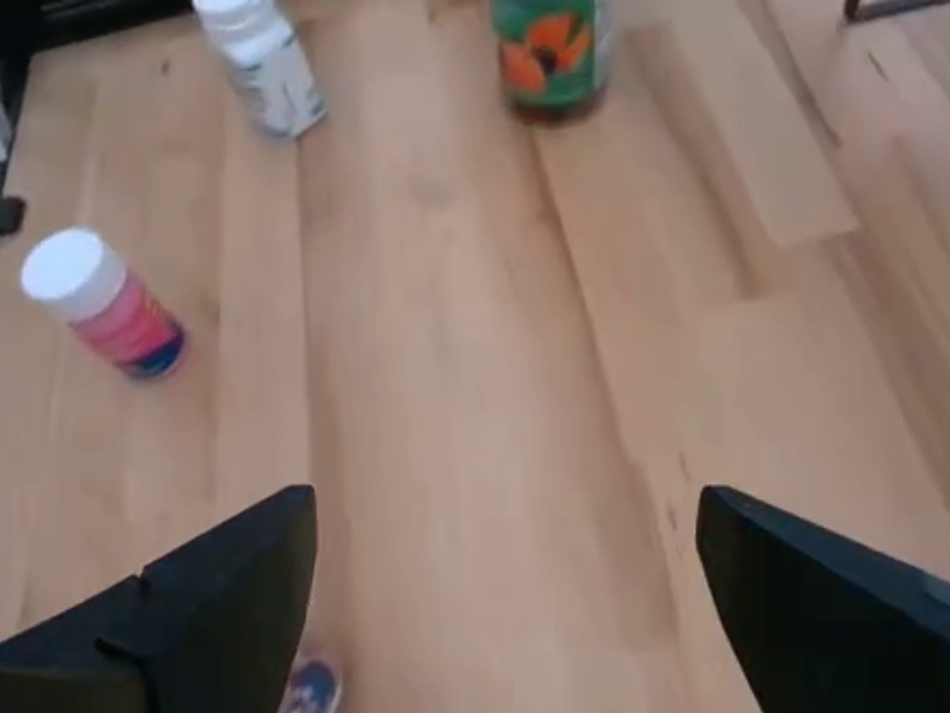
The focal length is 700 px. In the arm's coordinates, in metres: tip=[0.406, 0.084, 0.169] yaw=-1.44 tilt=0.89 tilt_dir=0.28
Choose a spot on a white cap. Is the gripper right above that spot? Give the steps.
White cap: at (74, 272)
Spot straight below the gripper: (563, 672)
Offset right in the picture ≈ -0.188 m
Offset up in the picture ≈ 0.150 m
Picture right, in the arm's axes = (cos(yaw), sin(yaw)) = (cos(-1.44), sin(-1.44)) = (0.130, -0.991)
Picture up, in the arm's axes = (-sin(yaw), cos(yaw)) = (0.991, 0.130)
Move = offset right · picture right + offset up · picture up = -0.188 · (0.130, -0.991) + 0.150 · (0.991, 0.130) = (0.124, 0.206) m
New position = tip + move = (0.406, 0.084) + (0.124, 0.206) = (0.530, 0.290) m
Distance to move = √(0.124² + 0.206²) = 0.240 m
Lined up (within 0.02 m)? 0.240 ≥ 0.02, so no
